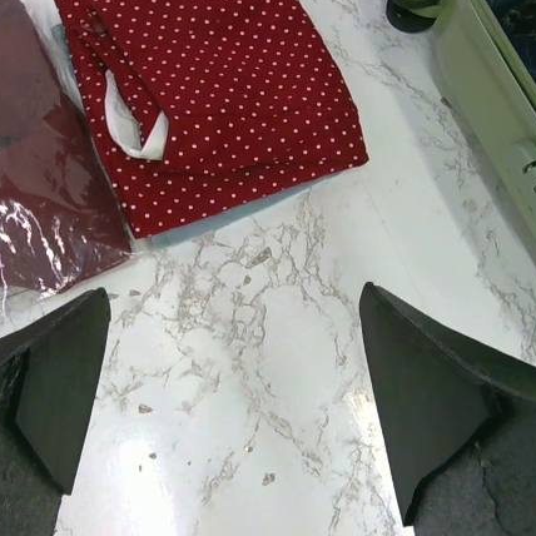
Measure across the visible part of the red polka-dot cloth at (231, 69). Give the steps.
Physical span ≈ 20.9 cm
Edges: (88, 118), (320, 39)
Span in pixels = √((320 - 88)² + (118 - 39)²) = 245 px
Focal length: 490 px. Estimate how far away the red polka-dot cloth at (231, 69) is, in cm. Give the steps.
Depth = focal length · physical span / span in pixels = 490 · 20.9 / 245 = 41.8 cm
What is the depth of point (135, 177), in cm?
37.3
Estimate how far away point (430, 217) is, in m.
0.427
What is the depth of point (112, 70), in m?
0.398
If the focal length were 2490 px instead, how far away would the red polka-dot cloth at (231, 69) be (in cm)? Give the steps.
Depth = focal length · physical span / span in pixels = 2490 · 20.9 / 245 = 212.4 cm
